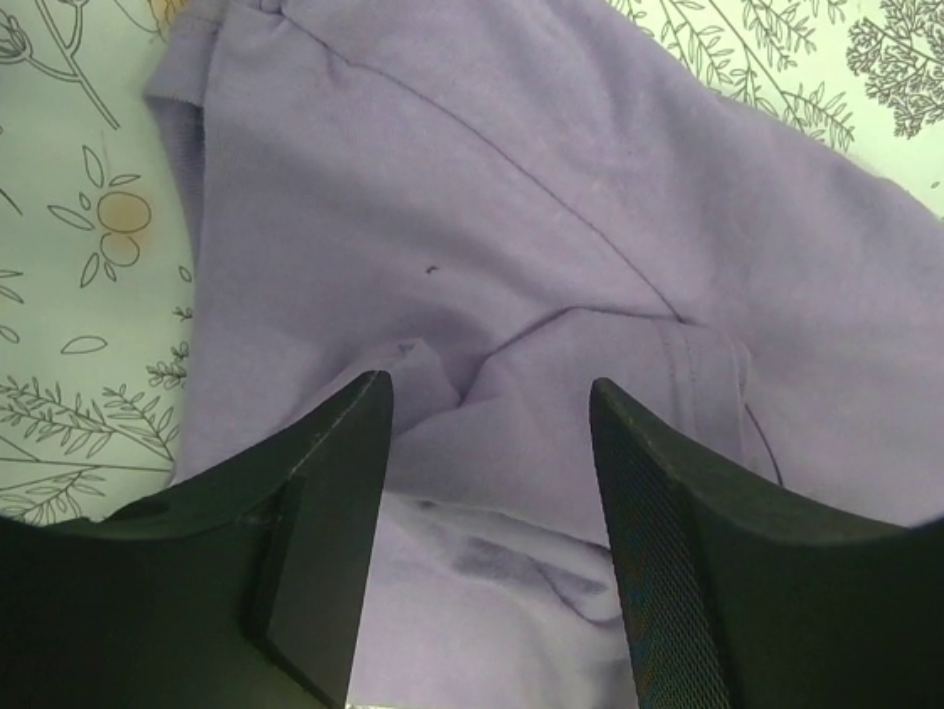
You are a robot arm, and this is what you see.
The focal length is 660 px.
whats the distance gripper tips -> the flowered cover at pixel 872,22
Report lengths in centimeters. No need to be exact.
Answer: Approximately 17 cm
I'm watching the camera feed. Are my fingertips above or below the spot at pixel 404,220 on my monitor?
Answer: Below
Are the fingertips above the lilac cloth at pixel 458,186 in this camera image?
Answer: No
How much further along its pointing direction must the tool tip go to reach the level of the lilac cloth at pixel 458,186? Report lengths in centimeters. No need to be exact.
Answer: Approximately 7 cm
